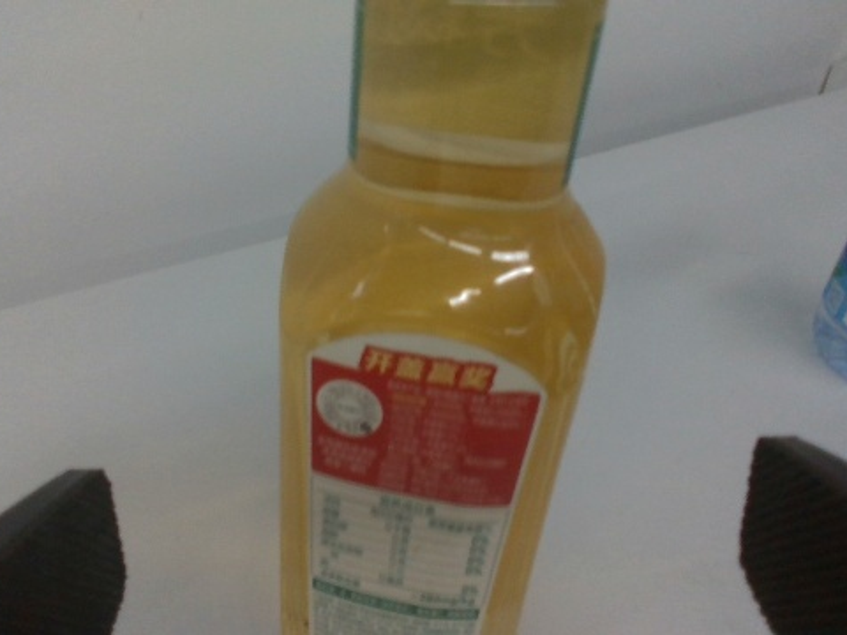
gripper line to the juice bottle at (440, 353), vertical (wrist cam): up 1.6 centimeters
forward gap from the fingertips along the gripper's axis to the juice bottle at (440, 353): 2.2 centimeters
